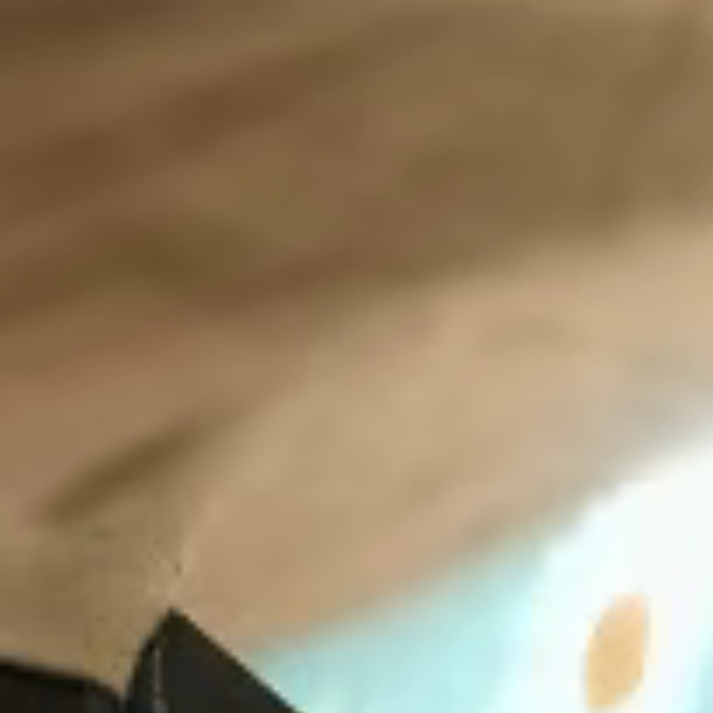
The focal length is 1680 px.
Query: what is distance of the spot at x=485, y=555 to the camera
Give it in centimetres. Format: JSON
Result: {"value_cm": 42.5}
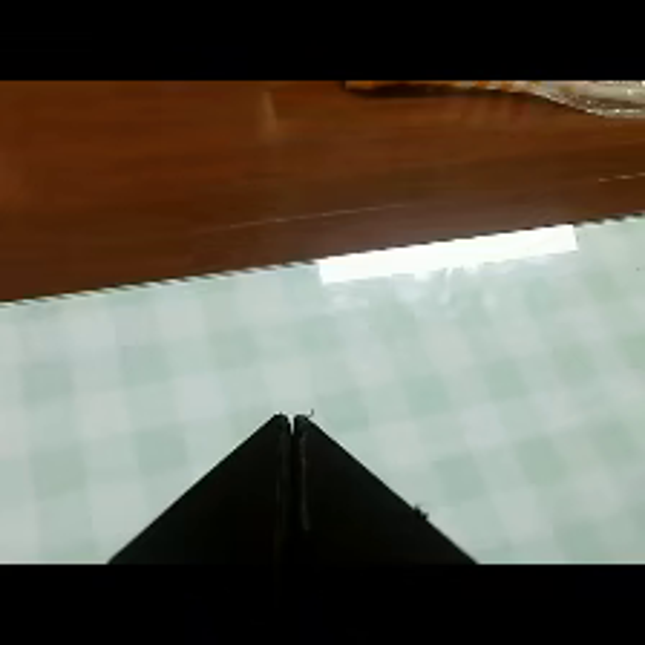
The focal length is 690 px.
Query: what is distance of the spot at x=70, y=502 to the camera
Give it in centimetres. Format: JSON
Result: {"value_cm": 51.0}
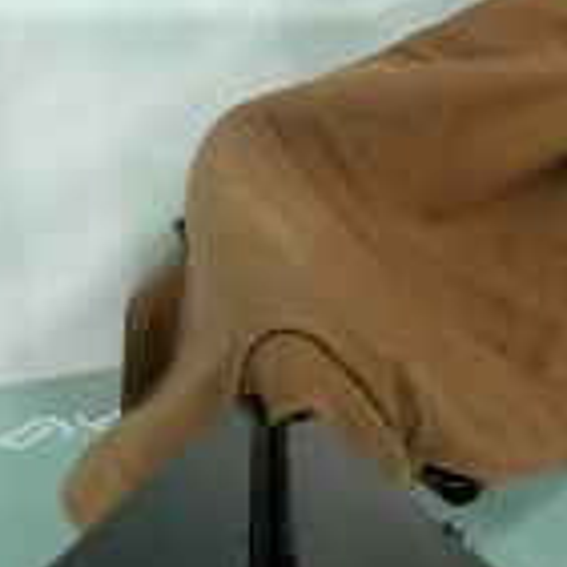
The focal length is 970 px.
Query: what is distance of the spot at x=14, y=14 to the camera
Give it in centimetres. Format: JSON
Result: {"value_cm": 36.4}
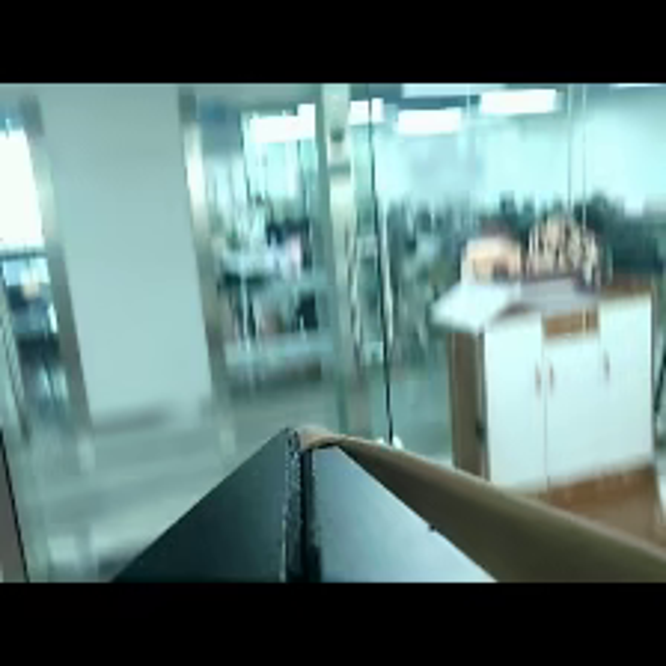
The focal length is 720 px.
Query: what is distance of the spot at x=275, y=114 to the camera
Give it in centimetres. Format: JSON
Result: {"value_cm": 307.0}
